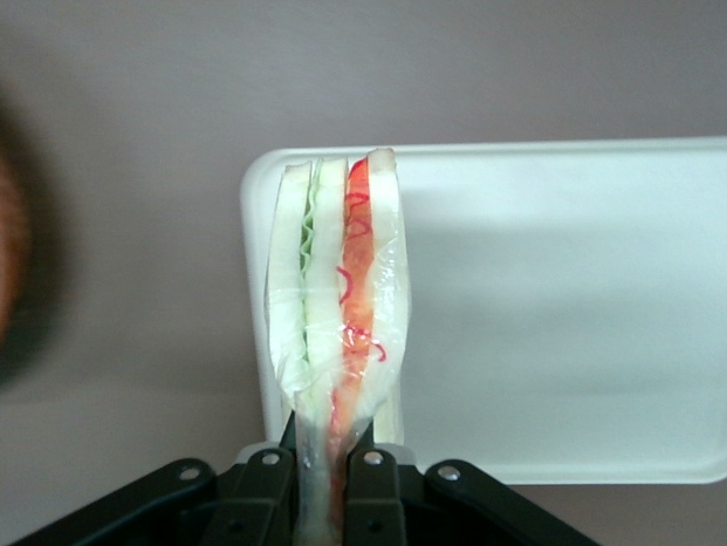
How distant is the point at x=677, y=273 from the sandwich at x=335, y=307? 11.8 in.
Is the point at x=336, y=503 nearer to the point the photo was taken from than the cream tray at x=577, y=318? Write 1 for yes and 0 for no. 1
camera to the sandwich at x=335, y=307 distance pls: 5.4 in.
